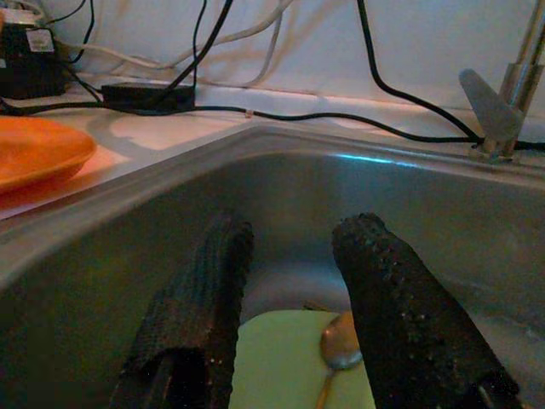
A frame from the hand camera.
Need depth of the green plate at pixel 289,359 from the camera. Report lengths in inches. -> 12.6 in
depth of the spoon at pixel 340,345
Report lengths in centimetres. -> 32.4 cm
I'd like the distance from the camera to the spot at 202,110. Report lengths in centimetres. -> 51.0 cm
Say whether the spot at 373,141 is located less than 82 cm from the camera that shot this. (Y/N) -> Y
